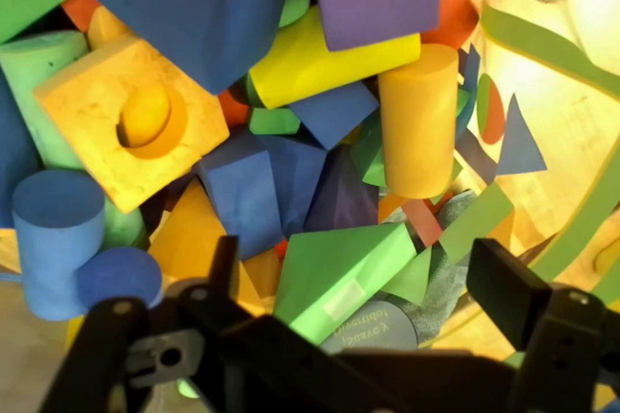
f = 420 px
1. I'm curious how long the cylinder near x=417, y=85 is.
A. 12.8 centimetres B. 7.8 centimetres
B
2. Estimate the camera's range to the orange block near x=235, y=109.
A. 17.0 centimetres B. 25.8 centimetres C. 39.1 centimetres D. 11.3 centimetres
B
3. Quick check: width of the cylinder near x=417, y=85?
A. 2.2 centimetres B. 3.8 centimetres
B
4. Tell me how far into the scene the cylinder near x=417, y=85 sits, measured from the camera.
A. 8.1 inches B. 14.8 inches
A
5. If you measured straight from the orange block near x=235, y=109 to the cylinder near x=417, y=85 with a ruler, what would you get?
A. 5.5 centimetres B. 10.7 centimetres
B
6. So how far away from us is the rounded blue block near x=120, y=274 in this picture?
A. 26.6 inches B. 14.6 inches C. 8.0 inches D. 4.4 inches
C
